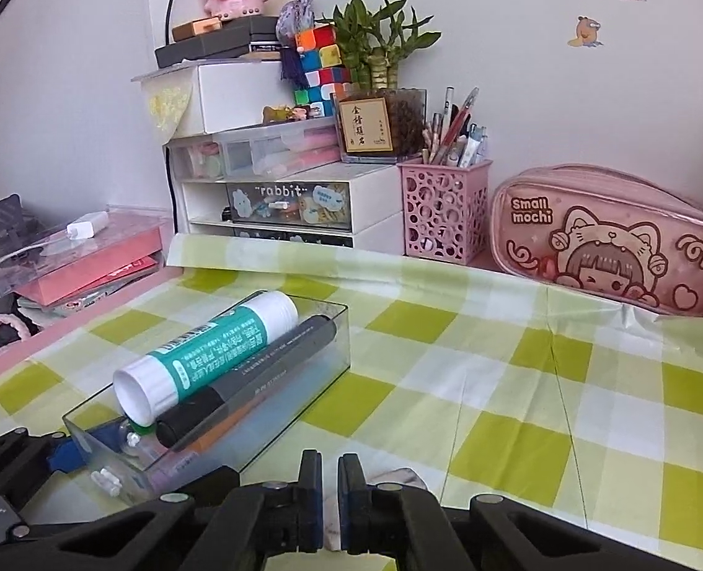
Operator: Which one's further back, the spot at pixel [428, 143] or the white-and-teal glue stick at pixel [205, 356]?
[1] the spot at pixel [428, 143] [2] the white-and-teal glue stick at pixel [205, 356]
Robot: 1
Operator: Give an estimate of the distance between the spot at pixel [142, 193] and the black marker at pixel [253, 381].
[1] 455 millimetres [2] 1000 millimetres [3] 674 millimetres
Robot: 3
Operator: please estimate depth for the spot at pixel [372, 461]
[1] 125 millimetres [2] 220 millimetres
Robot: 2
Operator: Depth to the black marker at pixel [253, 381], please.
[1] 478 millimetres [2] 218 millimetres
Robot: 2
